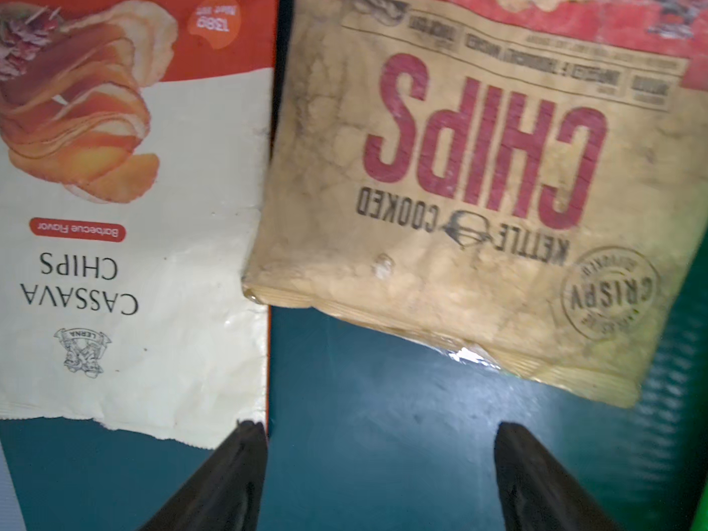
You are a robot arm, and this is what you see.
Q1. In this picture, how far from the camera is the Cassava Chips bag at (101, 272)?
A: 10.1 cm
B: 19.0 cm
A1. B

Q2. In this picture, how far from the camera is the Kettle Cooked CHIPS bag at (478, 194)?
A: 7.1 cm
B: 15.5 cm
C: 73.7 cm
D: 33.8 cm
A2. B

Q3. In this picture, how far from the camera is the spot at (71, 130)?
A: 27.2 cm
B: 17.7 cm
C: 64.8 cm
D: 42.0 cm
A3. B

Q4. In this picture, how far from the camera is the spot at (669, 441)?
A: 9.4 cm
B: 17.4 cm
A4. B

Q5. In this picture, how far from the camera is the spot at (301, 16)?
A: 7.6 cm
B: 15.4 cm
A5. B

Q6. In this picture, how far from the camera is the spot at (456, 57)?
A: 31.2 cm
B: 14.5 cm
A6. B

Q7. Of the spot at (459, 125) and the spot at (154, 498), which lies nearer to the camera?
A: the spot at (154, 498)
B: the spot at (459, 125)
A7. B

